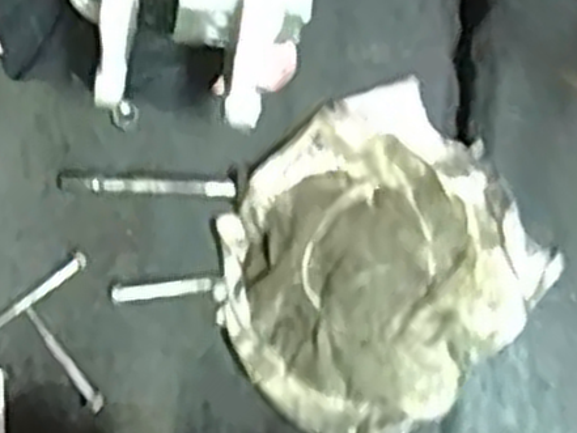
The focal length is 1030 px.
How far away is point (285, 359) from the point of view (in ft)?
1.777

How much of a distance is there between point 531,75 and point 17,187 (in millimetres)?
293

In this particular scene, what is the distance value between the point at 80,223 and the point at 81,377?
0.272 ft

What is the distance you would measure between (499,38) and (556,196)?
9.6 cm

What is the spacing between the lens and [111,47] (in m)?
0.486

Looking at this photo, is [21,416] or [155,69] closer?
[21,416]

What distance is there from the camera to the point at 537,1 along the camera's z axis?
60.0 centimetres

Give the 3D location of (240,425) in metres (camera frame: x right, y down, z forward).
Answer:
(-0.026, 0.108, 0.537)

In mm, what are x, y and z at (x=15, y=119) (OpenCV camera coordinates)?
(-151, -53, 553)

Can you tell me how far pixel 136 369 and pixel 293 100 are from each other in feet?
0.566

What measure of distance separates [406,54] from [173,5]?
0.520 feet

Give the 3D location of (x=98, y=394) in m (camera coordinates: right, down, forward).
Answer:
(-0.098, 0.092, 0.530)

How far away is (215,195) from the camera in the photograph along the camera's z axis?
0.557m

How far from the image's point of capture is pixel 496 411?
1.805 ft

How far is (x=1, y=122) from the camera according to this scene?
0.552 meters

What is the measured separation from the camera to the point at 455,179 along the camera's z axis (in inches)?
22.14

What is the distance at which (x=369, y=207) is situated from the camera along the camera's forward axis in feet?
1.812

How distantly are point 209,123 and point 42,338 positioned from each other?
0.487 ft

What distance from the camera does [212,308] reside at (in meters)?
0.546

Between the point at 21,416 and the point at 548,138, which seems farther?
the point at 548,138
